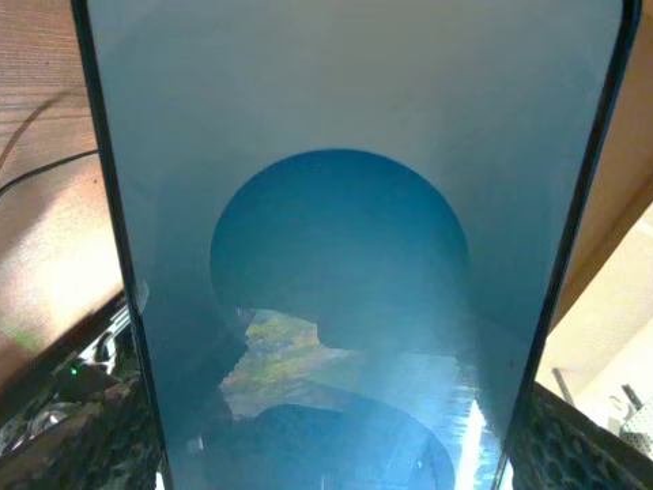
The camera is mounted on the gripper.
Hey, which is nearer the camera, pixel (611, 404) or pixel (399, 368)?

pixel (399, 368)

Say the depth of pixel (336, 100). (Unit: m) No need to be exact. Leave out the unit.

0.07

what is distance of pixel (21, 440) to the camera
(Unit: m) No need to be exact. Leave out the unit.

0.49

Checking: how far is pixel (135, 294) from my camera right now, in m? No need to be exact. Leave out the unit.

0.08

